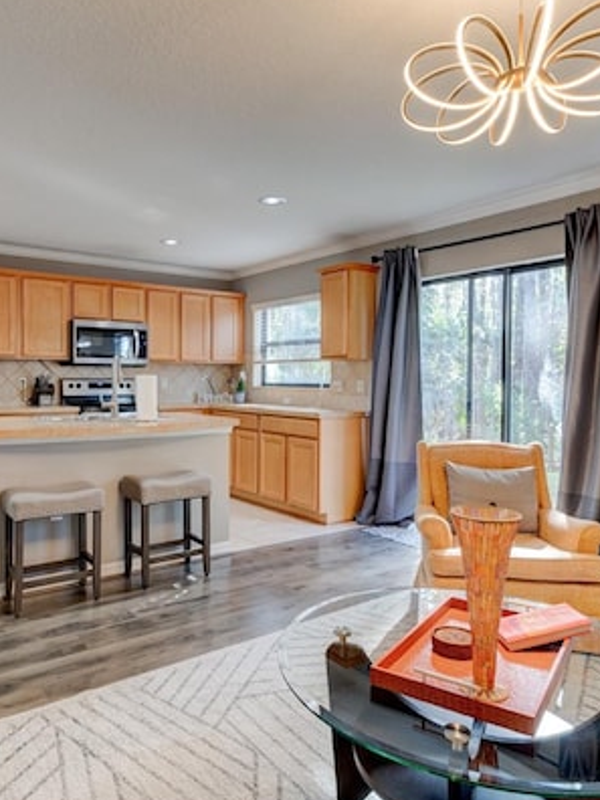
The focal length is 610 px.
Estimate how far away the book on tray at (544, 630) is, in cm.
177.3
